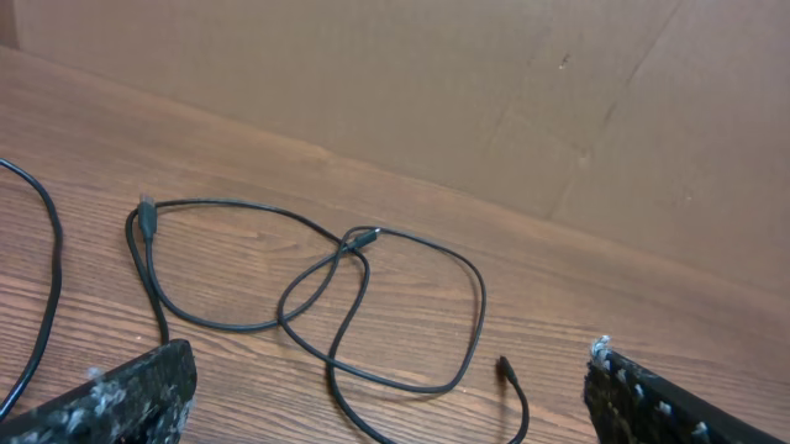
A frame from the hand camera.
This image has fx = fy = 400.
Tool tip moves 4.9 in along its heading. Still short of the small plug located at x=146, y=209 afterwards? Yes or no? Yes
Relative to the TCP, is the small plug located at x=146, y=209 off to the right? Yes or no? No
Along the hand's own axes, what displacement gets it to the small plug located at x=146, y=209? 8.1 in left; 2.4 in down; 8.9 in forward
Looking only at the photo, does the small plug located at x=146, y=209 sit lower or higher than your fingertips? Higher
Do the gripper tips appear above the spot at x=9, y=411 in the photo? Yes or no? Yes
